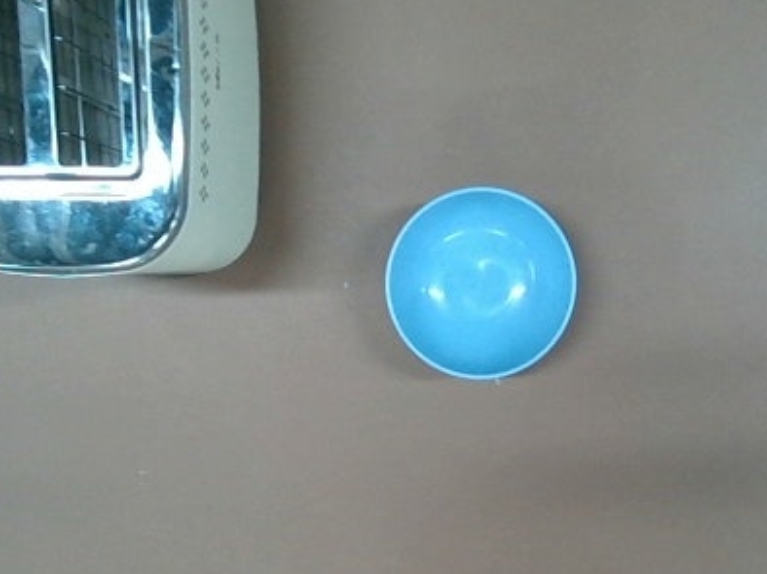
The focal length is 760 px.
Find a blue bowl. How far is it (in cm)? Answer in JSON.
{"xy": [483, 265], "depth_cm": 56.0}
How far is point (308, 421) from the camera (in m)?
0.581
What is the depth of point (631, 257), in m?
0.562
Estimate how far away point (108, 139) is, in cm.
41.8
